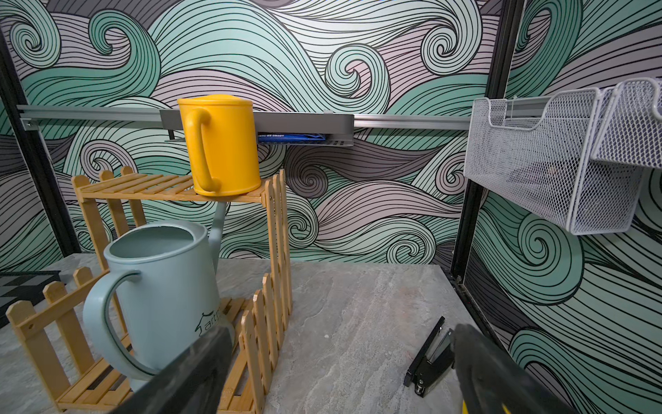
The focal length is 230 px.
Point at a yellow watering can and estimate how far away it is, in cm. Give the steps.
Location: (217, 117)
Edge pixels: (188, 149), (256, 140)
Size in the image = sqrt((256 - 188)^2 + (149 - 140)^2) = 69 px
Actual size ≈ 9.4 cm
Depth = focal length * actual size / size in the image = 230 * 9.4 / 69 = 31.3 cm
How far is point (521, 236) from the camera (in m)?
0.473
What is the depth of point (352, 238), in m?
0.696
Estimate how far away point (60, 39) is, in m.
0.579
